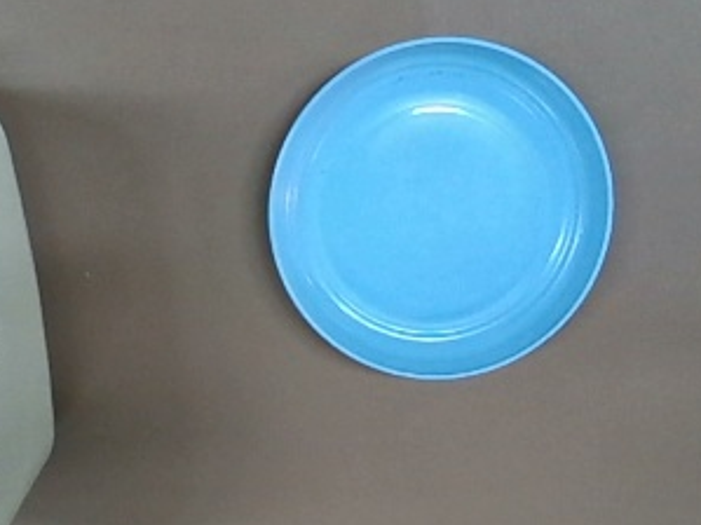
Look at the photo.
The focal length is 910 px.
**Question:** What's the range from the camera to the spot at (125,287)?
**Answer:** 54.2cm

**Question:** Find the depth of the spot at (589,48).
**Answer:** 54.0cm

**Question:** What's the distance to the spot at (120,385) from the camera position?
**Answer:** 55.4cm

